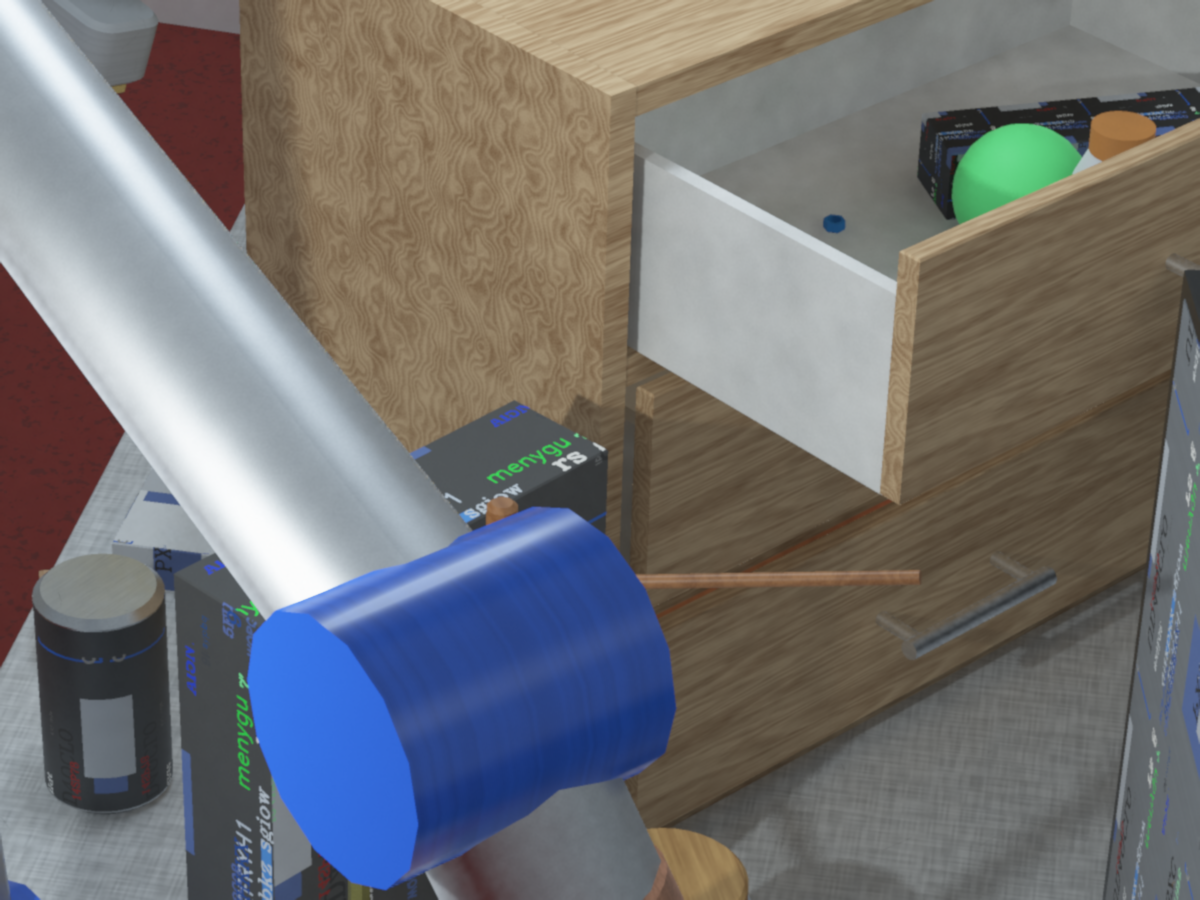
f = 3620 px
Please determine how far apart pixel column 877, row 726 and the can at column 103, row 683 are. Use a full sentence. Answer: Pixel column 877, row 726 and the can at column 103, row 683 are 0.42 m apart.
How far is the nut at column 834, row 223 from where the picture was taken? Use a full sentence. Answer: The depth of the nut at column 834, row 223 is 1.77 m.
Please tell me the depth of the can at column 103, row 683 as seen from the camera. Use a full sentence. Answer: From the viewpoint of this photo, the can at column 103, row 683 is 1.81 m away.
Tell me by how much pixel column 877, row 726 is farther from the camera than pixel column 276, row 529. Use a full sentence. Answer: The range offset of pixel column 877, row 726 beyond pixel column 276, row 529 is 0.93 m.
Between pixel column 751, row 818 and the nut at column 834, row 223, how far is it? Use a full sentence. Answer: Pixel column 751, row 818 lies at a distance from the nut at column 834, row 223 of about 0.32 m.
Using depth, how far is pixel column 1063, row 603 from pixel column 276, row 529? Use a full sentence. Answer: Pixel column 1063, row 603 and pixel column 276, row 529 are 1.06 m apart.
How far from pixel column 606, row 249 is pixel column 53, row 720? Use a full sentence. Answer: Measured point to point, pixel column 53, row 720 and pixel column 606, row 249 are 0.41 m apart.
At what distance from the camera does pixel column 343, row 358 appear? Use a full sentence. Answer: By my estimate, pixel column 343, row 358 is 1.83 m from the camera.
